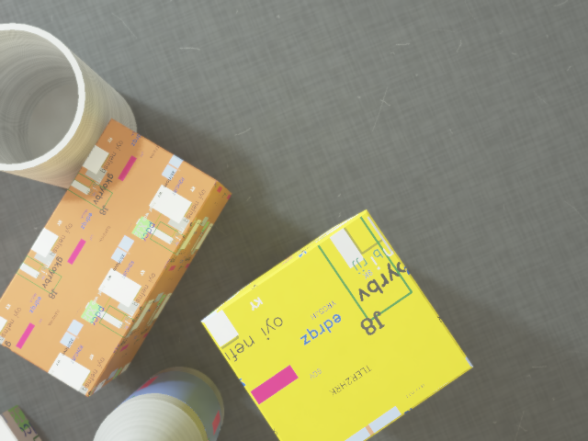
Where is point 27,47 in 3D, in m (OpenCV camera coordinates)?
(-0.142, -0.092, 0.330)

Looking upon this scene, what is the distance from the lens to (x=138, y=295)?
0.325 metres

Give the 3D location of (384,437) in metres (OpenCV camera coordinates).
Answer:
(0.058, 0.138, 0.396)

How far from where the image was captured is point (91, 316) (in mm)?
324

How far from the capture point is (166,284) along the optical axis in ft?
1.176

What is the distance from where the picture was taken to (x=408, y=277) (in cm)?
21.7

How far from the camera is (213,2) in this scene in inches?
16.08

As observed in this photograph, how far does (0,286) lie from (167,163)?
0.521ft

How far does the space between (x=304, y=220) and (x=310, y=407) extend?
0.648ft

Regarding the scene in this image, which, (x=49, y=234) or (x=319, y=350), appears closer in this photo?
(x=319, y=350)

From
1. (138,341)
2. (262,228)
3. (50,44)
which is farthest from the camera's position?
(262,228)

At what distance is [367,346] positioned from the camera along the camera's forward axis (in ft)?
0.709

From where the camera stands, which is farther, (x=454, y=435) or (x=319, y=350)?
(x=454, y=435)

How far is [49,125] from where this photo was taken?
40.0 cm

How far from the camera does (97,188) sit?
32.7 cm

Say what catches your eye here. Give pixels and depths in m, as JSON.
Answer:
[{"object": "box", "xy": [108, 259], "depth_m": 0.326}]

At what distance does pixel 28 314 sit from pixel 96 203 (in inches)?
2.66

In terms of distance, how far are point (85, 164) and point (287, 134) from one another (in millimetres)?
133
